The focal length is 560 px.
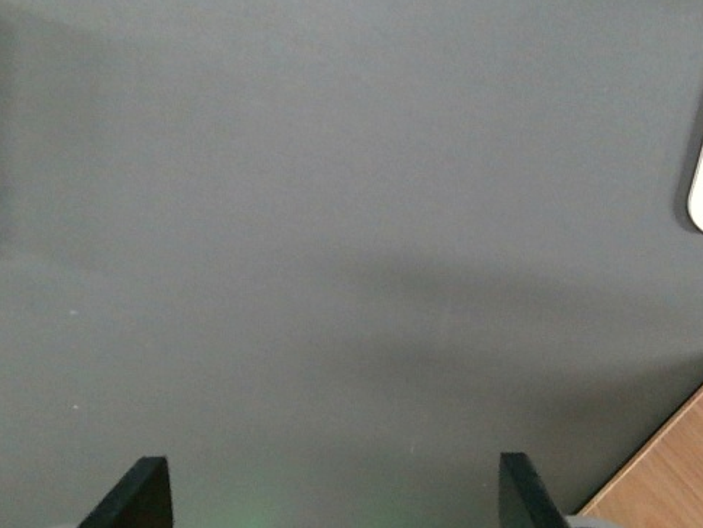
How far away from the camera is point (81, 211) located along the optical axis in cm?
55.9

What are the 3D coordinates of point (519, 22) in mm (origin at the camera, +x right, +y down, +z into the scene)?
(148, -212, 494)

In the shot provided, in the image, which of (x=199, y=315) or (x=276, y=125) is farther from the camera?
(x=199, y=315)

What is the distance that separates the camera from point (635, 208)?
1.760 ft

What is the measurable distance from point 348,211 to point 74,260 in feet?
0.922

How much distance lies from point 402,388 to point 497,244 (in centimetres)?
18.5

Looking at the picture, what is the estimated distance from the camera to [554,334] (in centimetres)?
57.8

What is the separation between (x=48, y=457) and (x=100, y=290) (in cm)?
22.1

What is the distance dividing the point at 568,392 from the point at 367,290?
248 mm

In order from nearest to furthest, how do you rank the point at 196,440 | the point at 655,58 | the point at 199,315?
the point at 655,58 < the point at 199,315 < the point at 196,440

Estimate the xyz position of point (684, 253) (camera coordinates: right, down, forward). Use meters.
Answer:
(0.333, -0.011, 0.547)

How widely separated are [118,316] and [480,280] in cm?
37.5

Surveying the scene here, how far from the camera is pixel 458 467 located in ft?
2.067

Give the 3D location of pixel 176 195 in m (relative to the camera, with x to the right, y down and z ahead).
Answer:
(-0.169, -0.066, 0.551)

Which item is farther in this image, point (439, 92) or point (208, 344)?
point (208, 344)

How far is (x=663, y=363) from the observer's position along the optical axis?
1.912 feet

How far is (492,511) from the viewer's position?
2.120 ft

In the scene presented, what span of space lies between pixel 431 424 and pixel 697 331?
29.8 cm

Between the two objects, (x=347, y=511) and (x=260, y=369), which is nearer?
(x=260, y=369)

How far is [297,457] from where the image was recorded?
633 mm

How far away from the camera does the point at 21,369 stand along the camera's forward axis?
612 mm

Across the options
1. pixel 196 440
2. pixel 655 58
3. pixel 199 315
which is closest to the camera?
pixel 655 58

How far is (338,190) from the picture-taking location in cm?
54.4
